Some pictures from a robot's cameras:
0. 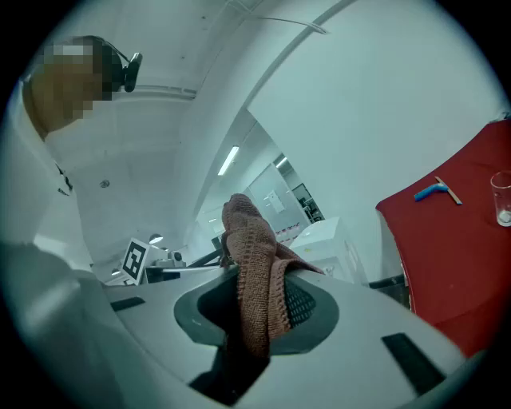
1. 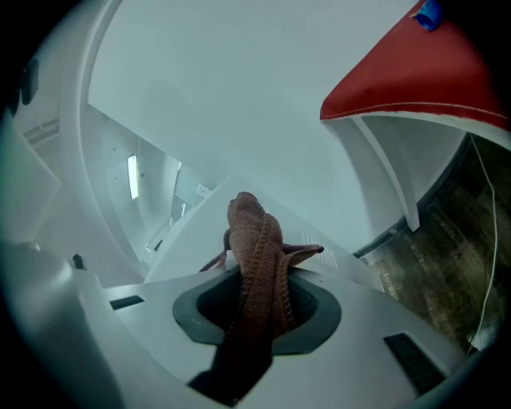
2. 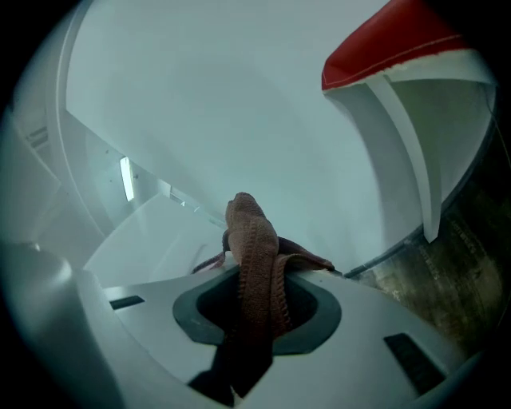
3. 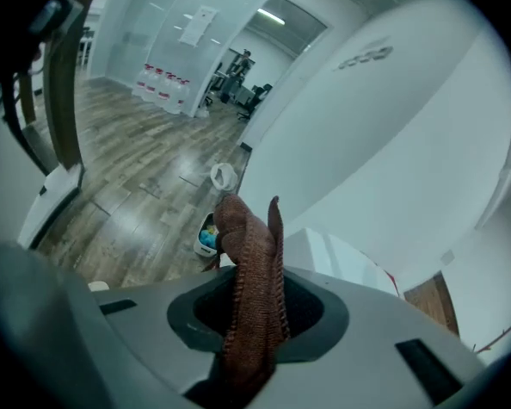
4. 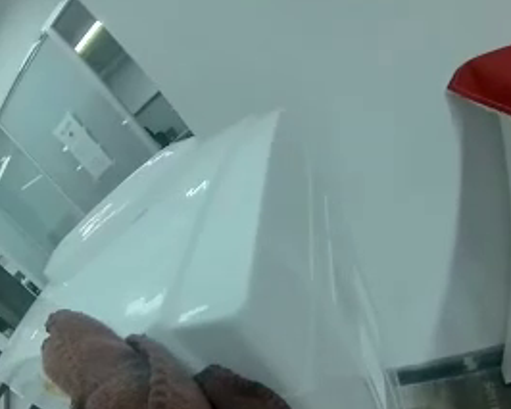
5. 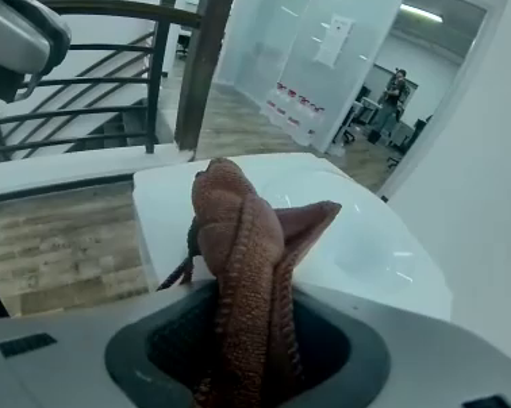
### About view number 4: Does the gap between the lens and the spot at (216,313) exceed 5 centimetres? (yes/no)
yes

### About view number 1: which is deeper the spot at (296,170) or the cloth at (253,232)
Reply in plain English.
Between the spot at (296,170) and the cloth at (253,232), the more distant from the lens is the spot at (296,170).

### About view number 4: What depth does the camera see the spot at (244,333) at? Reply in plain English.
The distance between the lens and the spot at (244,333) is 9.0 centimetres.

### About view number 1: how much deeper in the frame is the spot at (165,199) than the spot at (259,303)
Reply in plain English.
From the viewpoint, the spot at (165,199) is farther than the spot at (259,303) by approximately 311.9 centimetres.

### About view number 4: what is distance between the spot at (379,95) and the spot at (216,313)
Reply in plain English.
The distance of the spot at (379,95) from the spot at (216,313) is about 44.8 centimetres.

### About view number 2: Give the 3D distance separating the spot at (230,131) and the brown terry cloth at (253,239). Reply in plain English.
Measured point to point, the spot at (230,131) and the brown terry cloth at (253,239) are 21.3 centimetres apart.

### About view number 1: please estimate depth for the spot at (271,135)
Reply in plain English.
In camera coordinates, the spot at (271,135) has a depth of 32.2 centimetres.

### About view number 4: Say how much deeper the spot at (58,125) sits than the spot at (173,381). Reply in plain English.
Relative to the spot at (173,381), the spot at (58,125) is further back by 249.3 centimetres.

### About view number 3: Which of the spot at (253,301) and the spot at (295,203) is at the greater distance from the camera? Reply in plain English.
Of the two, the spot at (253,301) and the spot at (295,203), the farther is the spot at (295,203).

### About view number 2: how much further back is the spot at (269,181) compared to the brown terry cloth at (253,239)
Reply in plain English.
Measured from the camera, the spot at (269,181) sits behind the brown terry cloth at (253,239) by 17.3 centimetres.

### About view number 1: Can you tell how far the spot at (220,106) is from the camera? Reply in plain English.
Relative to the camera, the spot at (220,106) sits at a depth of 28.9 centimetres.

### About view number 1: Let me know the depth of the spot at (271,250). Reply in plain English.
The spot at (271,250) appears at a camera distance of 9.0 centimetres.

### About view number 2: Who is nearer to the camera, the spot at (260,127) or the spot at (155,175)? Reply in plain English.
Between the spot at (260,127) and the spot at (155,175), the one closer to the camera is the spot at (260,127).

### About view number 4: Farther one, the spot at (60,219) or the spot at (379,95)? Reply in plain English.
Comparing how far the spot at (60,219) and the spot at (379,95) are from the camera, the farther is the spot at (60,219).

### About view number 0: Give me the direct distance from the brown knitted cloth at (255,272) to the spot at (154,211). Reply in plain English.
As the crow flies, the brown knitted cloth at (255,272) to the spot at (154,211) is 543.5 centimetres.

